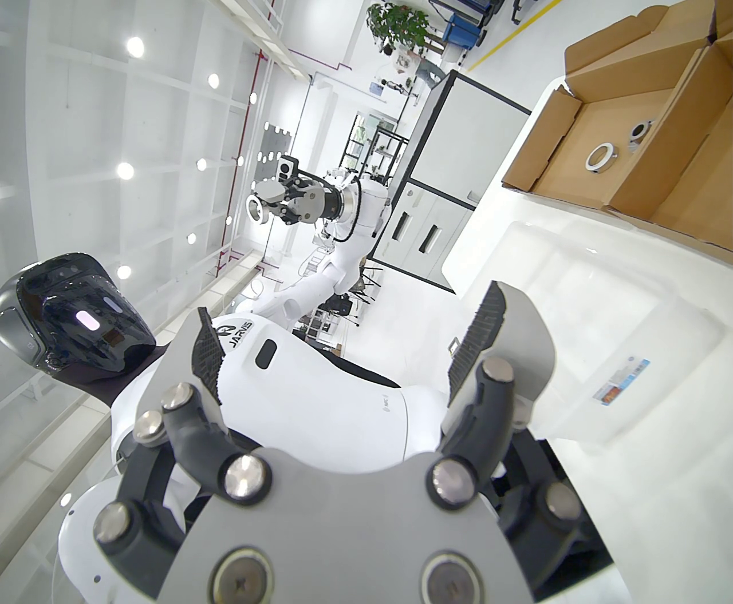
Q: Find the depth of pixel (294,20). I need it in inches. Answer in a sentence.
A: In camera coordinates, pixel (294,20) has a depth of 205.2 inches.
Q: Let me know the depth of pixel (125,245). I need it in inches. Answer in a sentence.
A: Pixel (125,245) is at a depth of 159.5 inches.
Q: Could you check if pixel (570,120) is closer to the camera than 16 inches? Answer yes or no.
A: no
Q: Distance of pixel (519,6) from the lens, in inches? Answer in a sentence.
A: The camera is separated from pixel (519,6) by 108.9 inches.
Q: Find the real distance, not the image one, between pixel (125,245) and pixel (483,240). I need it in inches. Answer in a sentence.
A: Pixel (125,245) and pixel (483,240) sit about 197.1 inches from each other.
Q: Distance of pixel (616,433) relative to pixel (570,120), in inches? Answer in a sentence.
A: The segment joining pixel (570,120) and pixel (616,433) has a length of 23.3 inches.
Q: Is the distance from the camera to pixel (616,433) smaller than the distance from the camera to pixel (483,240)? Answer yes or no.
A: yes
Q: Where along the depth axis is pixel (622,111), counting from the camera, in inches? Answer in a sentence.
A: From the lens, pixel (622,111) is about 16.2 inches away.
